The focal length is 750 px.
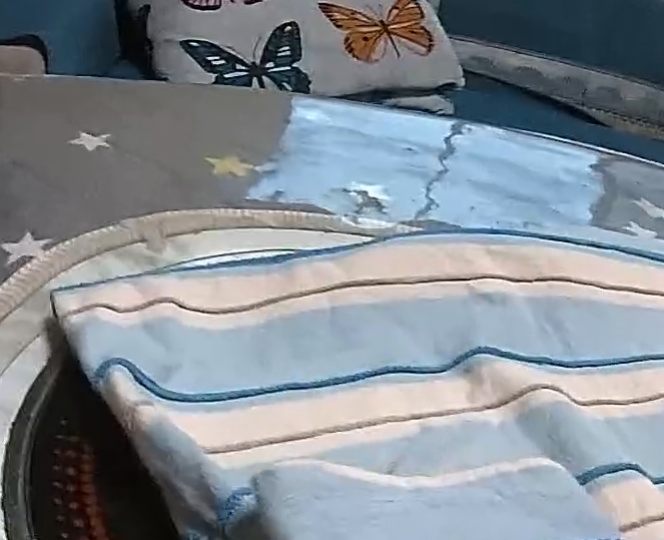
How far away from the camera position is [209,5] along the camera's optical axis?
4.486 ft

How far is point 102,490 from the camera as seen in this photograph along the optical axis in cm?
20.8

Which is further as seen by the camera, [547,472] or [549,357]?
[549,357]

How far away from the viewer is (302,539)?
15.5 cm

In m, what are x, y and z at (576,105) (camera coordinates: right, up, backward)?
(0.619, 0.445, -1.829)

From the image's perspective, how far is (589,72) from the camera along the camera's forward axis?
1.80 meters

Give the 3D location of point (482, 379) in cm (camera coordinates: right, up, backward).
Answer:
(5.7, -4.0, -27.5)

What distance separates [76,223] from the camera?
13.02 inches

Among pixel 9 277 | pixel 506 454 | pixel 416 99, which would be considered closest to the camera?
pixel 506 454

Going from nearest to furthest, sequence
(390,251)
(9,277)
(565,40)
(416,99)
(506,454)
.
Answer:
(506,454) < (9,277) < (390,251) < (416,99) < (565,40)

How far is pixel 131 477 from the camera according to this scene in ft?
0.70

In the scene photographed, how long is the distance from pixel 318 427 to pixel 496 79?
170.3 cm

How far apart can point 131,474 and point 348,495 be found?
0.261 feet

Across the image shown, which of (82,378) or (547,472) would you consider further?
(82,378)

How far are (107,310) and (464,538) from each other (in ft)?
0.52

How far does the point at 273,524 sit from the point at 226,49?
4.243 feet

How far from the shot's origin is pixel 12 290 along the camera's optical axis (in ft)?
0.92

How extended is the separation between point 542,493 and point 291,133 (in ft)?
1.03

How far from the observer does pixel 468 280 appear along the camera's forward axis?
0.33 meters

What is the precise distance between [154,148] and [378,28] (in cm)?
113.0

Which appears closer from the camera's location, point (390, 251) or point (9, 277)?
point (9, 277)

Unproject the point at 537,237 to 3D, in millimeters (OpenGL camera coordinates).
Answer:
(103, 19, -369)

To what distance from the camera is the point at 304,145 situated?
442 millimetres
